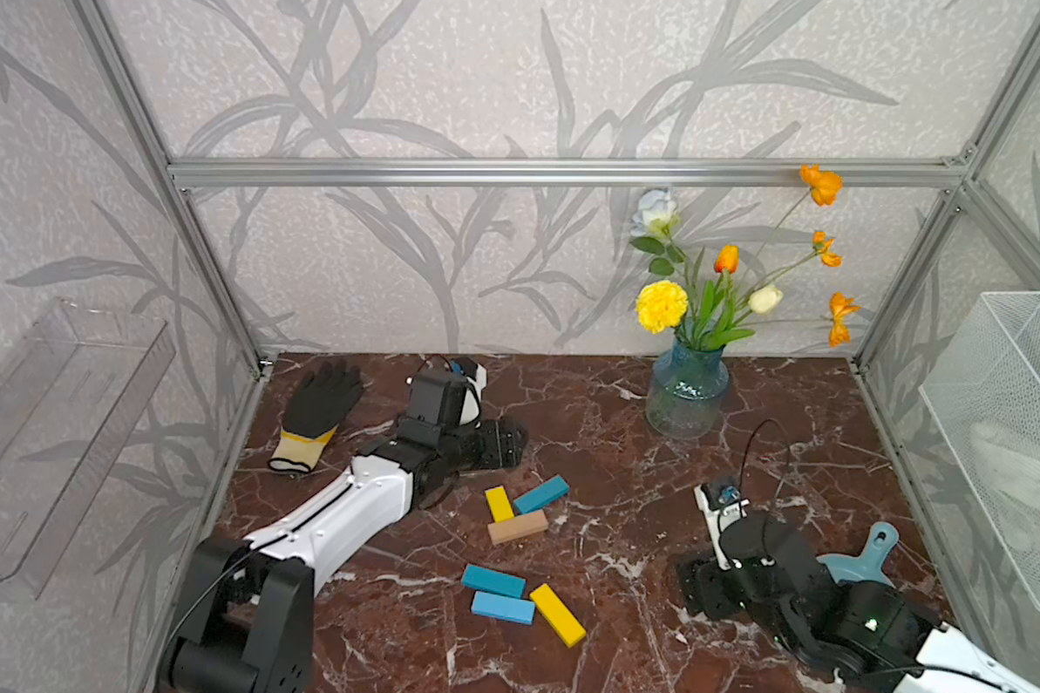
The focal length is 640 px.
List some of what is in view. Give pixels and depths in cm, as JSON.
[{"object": "white cloth in basket", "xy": [1015, 470], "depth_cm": 77.2}, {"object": "blue glass vase", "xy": [685, 394], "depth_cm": 102.7}]
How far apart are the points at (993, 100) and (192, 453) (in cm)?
132.4
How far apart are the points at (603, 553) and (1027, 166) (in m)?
0.80
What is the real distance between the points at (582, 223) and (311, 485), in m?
0.62
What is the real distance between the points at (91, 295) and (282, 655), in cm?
62.9
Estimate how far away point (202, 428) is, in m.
1.12
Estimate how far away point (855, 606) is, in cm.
53.3
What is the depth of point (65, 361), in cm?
78.6
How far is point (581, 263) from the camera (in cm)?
112.0
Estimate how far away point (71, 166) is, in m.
0.79
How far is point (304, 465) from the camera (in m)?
1.06
